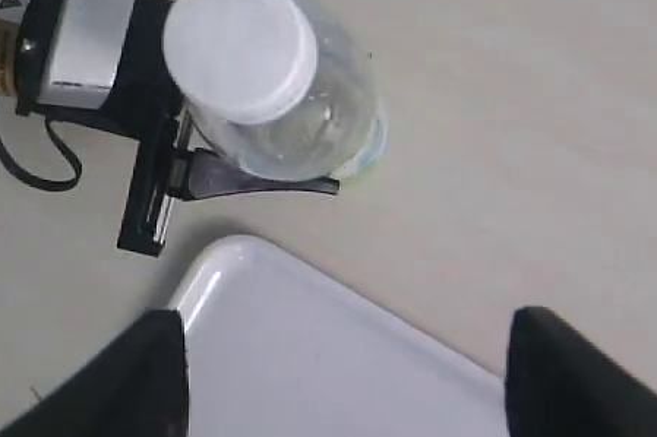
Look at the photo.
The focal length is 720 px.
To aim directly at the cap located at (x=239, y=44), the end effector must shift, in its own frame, up.
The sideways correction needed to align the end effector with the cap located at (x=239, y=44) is 2.7 centimetres to the left.
